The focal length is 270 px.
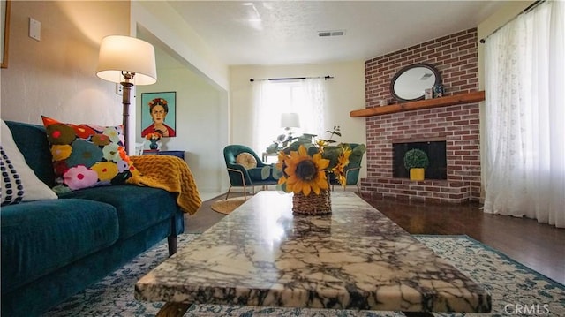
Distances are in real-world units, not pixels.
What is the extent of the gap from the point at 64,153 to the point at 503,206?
364cm

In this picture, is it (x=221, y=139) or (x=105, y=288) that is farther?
(x=221, y=139)

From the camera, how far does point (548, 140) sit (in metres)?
2.42

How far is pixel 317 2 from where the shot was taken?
9.91 ft

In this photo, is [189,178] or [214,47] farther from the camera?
[214,47]

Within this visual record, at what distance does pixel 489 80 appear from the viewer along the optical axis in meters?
3.15

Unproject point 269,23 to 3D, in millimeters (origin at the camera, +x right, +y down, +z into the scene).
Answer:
(-161, -1696, 3441)

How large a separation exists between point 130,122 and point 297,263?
2360 millimetres

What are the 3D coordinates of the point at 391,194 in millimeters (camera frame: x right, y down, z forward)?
(1698, 564, 4270)

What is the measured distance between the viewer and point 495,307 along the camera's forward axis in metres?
1.06

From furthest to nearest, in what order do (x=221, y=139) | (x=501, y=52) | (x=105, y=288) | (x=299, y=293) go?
(x=221, y=139)
(x=501, y=52)
(x=105, y=288)
(x=299, y=293)

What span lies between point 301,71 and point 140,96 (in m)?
3.03

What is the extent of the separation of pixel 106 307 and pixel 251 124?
4.10 m

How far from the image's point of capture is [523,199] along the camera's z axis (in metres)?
2.64

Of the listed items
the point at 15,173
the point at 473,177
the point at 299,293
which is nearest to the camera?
the point at 299,293

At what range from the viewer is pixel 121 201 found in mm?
1185

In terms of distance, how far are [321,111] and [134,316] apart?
4264 mm

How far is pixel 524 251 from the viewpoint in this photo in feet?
5.55

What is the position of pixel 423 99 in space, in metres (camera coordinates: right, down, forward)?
(2.11, -0.89, 4.11)

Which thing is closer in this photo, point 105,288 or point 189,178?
point 105,288

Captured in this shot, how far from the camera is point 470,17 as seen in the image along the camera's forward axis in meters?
3.35

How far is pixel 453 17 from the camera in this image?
336 centimetres

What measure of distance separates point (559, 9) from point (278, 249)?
10.4ft
